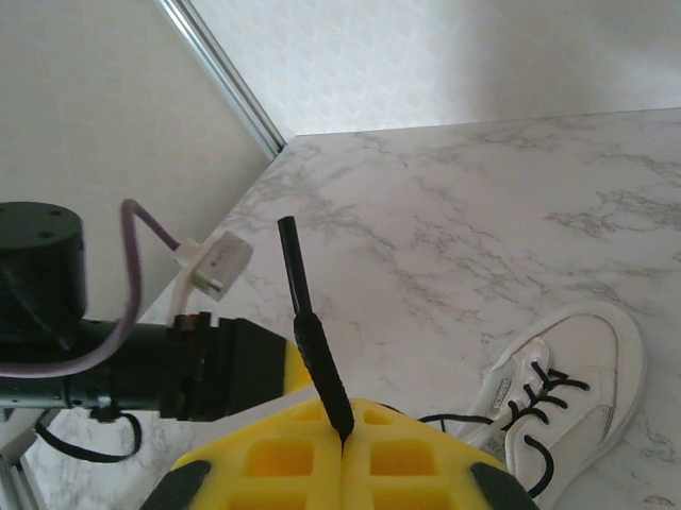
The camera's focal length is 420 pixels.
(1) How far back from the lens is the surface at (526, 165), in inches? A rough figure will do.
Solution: ~19 in.
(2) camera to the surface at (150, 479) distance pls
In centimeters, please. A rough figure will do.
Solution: ~46 cm.
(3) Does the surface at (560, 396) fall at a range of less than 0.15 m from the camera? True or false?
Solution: False.
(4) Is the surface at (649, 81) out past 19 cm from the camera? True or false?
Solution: True.
